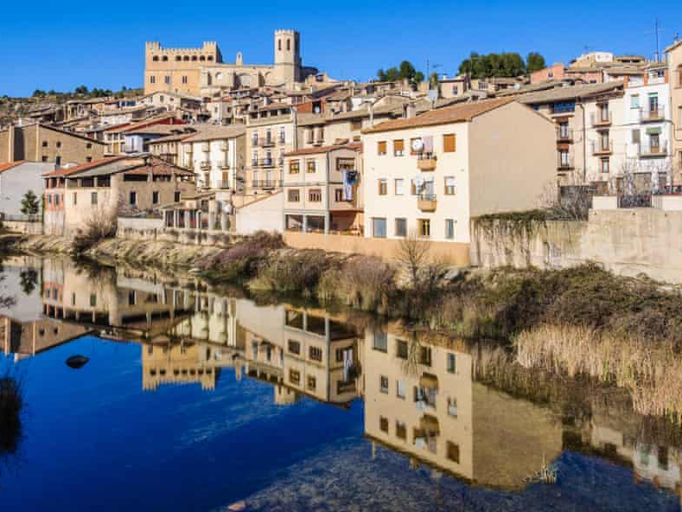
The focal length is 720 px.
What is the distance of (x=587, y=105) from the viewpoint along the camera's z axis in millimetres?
38326

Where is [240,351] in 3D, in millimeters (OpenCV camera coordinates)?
(-3195, 3042, 22892)

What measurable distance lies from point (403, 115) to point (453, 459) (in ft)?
106

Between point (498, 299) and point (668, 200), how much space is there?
5.76 metres

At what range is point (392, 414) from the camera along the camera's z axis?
16.0 metres

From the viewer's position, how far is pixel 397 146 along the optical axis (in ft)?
107

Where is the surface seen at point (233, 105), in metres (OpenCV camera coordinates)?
(-10.78, -15.07, 72.22)

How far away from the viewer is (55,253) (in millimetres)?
51571

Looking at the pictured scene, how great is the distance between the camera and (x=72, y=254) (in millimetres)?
50656

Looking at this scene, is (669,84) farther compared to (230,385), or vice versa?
(669,84)

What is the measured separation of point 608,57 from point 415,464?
68454mm

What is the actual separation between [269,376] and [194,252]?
78.3 ft

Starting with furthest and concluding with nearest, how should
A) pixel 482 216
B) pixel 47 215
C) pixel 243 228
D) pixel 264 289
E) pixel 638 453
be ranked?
pixel 47 215 > pixel 243 228 > pixel 264 289 > pixel 482 216 > pixel 638 453

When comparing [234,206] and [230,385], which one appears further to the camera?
[234,206]

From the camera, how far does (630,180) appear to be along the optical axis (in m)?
31.8

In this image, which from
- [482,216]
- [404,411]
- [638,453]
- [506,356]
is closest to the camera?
[638,453]

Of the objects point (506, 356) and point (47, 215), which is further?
point (47, 215)

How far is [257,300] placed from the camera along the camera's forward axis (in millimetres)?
30793

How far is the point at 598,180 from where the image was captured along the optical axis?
37047 mm

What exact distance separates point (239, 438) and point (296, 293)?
17117 mm

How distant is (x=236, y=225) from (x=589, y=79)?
31.3 m

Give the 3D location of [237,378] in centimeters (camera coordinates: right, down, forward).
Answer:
(-283, 334, 1963)

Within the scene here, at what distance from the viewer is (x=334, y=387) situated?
18609 mm
